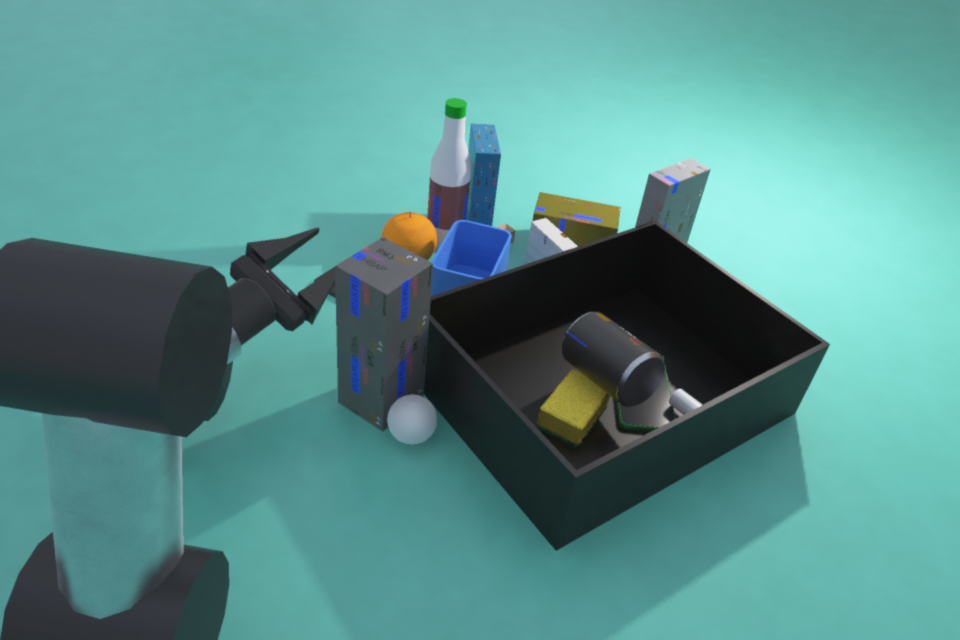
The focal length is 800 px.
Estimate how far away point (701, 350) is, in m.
1.10
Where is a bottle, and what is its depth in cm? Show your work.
Location: (450, 172)
Edges: (430, 172), (470, 176)
Size in the image = sqrt((470 - 430)^2 + (176 - 172)^2) = 40 px
Real size: about 5.8 cm
Depth = focal length * real size / size in the image = 800 * 5.8 / 40 = 116.0 cm
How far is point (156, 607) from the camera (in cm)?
50.5
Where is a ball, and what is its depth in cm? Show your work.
Location: (412, 419)
Edges: (388, 419), (436, 419)
Size in the image = 436 - 388 = 48 px
Real size: about 5.4 cm
Depth = focal length * real size / size in the image = 800 * 5.4 / 48 = 90.0 cm
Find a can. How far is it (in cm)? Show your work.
Location: (613, 359)
Edges: (570, 326), (655, 390)
Size in the image = sqrt((655 - 570)^2 + (390 - 326)^2) = 106 px
Real size: about 12.7 cm
Depth = focal length * real size / size in the image = 800 * 12.7 / 106 = 95.8 cm
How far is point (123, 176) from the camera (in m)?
1.31
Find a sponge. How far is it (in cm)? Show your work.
Location: (572, 409)
Edges: (551, 394), (593, 425)
Size in the image = sqrt((593 - 551)^2 + (425 - 394)^2) = 52 px
Real size: about 6.2 cm
Depth = focal length * real size / size in the image = 800 * 6.2 / 52 = 95.4 cm
